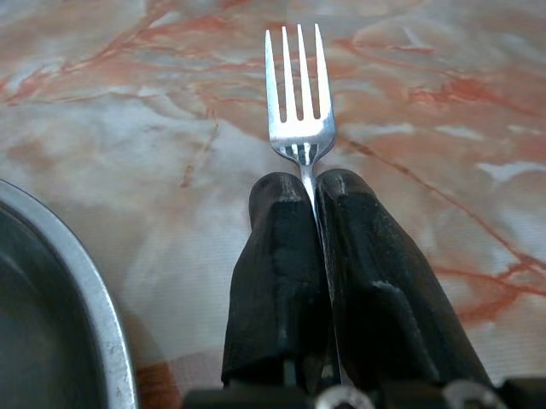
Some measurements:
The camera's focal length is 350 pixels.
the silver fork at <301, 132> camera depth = 13.3 cm
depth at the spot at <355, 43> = 23.7 cm
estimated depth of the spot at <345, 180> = 9.3 cm
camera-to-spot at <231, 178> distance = 14.8 cm
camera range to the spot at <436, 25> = 26.4 cm
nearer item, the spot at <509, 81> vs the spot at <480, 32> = the spot at <509, 81>
